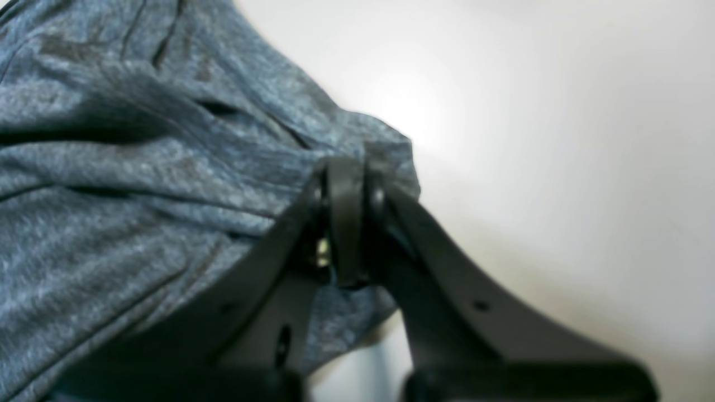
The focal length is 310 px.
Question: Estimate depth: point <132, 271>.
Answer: 5.3 inches

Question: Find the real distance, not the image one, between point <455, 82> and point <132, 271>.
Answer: 7.1 inches

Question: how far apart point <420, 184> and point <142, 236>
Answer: 5.3 inches

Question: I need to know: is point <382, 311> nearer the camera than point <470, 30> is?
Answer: Yes

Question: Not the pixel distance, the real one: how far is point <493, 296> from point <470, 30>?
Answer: 6.2 inches

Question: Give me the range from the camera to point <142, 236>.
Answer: 5.5 inches

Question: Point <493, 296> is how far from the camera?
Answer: 2.4 inches

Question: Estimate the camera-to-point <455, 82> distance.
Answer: 6.4 inches

